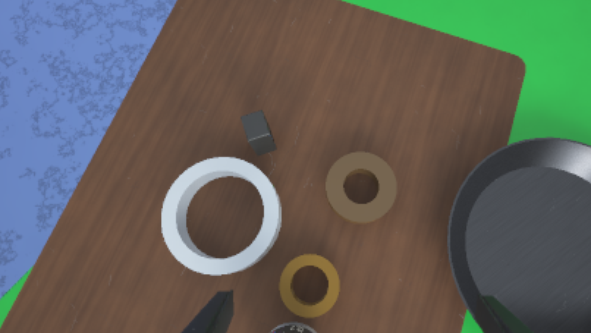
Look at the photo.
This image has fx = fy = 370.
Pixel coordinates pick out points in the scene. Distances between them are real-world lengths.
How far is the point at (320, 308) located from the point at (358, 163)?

13 cm

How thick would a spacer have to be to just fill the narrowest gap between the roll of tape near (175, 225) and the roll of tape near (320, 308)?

2 cm

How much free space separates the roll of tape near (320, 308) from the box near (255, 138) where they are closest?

10 cm

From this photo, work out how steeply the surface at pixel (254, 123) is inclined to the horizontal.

0°

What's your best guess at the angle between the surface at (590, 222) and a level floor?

0°

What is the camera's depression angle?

76°

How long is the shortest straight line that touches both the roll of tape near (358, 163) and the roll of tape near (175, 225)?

4 cm

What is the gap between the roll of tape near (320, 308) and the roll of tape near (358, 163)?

4 cm

